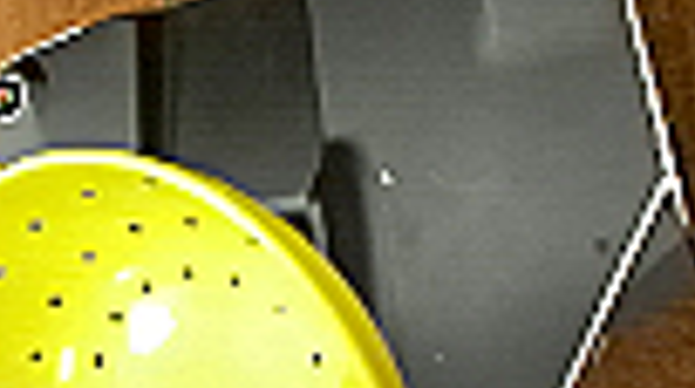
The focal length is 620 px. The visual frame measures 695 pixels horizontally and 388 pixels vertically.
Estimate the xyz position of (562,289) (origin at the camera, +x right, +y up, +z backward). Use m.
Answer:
(0.137, -0.061, -0.418)

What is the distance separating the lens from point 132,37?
581 mm

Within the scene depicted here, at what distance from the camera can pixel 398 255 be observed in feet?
1.505

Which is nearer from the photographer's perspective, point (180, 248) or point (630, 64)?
point (180, 248)

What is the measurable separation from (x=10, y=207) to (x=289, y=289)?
6.6 cm

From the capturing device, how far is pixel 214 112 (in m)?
0.556

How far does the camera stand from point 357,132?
1.548ft

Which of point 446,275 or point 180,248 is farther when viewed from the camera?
point 446,275

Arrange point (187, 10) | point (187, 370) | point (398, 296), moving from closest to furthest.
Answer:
point (187, 370), point (398, 296), point (187, 10)

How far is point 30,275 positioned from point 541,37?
38.0 centimetres

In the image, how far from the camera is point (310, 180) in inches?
19.35

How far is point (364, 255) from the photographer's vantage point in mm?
466

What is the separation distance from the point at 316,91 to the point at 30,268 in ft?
1.226

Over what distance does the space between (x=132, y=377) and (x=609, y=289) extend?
0.326 m

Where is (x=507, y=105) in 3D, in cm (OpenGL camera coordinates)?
(11.0, 6.2, -44.1)

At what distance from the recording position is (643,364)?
2.236ft

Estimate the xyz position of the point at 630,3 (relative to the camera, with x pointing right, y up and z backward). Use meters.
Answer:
(0.181, 0.124, -0.415)

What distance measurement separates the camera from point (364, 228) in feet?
1.531

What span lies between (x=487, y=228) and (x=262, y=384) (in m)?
0.317

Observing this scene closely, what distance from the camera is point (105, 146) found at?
580 mm

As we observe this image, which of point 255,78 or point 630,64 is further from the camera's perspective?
point 255,78

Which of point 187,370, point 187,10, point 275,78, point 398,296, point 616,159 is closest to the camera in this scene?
point 187,370

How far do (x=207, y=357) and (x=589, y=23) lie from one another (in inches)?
14.58
